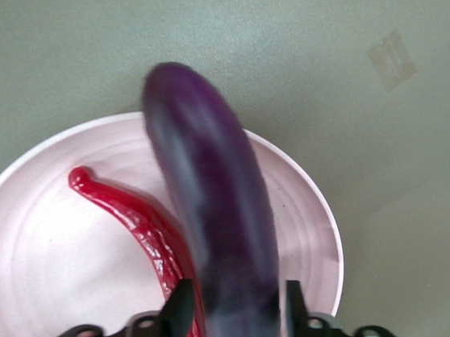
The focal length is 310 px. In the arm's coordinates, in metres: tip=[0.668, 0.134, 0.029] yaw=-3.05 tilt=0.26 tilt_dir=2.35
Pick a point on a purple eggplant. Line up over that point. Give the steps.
Purple eggplant: pixel (211, 214)
Going straight down, the gripper lands at: (239, 296)
Offset right in the picture ≈ -0.011 m
Offset up in the picture ≈ 0.051 m
Picture right, in the arm's axes = (cos(yaw), sin(yaw)) = (cos(-3.05), sin(-3.05)) = (-0.996, -0.091)
Picture up, in the arm's axes = (-sin(yaw), cos(yaw)) = (0.091, -0.996)
Move = offset right × picture right + offset up × picture up = -0.011 × (-0.996, -0.091) + 0.051 × (0.091, -0.996) = (0.016, -0.050) m
New position = tip + move = (0.668, 0.134) + (0.016, -0.050) = (0.684, 0.084) m
Distance to move = √(0.016² + (-0.050)²) = 0.052 m
Lined up before the move (within 0.02 m)? 0.052 ≥ 0.02, so no
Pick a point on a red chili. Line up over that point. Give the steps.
Red chili: pixel (131, 220)
Going straight down, the gripper lands at: (239, 296)
Offset right in the picture ≈ -0.055 m
Offset up in the picture ≈ 0.037 m
Picture right, in the arm's axes = (cos(yaw), sin(yaw)) = (cos(-3.05), sin(-3.05)) = (-0.996, -0.091)
Picture up, in the arm's axes = (-sin(yaw), cos(yaw)) = (0.091, -0.996)
Move = offset right × picture right + offset up × picture up = -0.055 × (-0.996, -0.091) + 0.037 × (0.091, -0.996) = (0.058, -0.032) m
New position = tip + move = (0.668, 0.134) + (0.058, -0.032) = (0.726, 0.102) m
Distance to move = √(0.058² + (-0.032)²) = 0.066 m
Lined up before the move (within 0.02 m)? 0.066 ≥ 0.02, so no
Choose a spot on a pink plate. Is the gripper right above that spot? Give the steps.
Pink plate: pixel (63, 255)
Going straight down, the gripper lands at: (239, 296)
Offset right in the picture ≈ -0.095 m
Offset up in the picture ≈ 0.017 m
Picture right, in the arm's axes = (cos(yaw), sin(yaw)) = (cos(-3.05), sin(-3.05)) = (-0.996, -0.091)
Picture up, in the arm's axes = (-sin(yaw), cos(yaw)) = (0.091, -0.996)
Move = offset right × picture right + offset up × picture up = -0.095 × (-0.996, -0.091) + 0.017 × (0.091, -0.996) = (0.096, -0.008) m
New position = tip + move = (0.668, 0.134) + (0.096, -0.008) = (0.764, 0.126) m
Distance to move = √(0.096² + (-0.008)²) = 0.096 m
Lined up (within 0.02 m)? 0.096 ≥ 0.02, so no
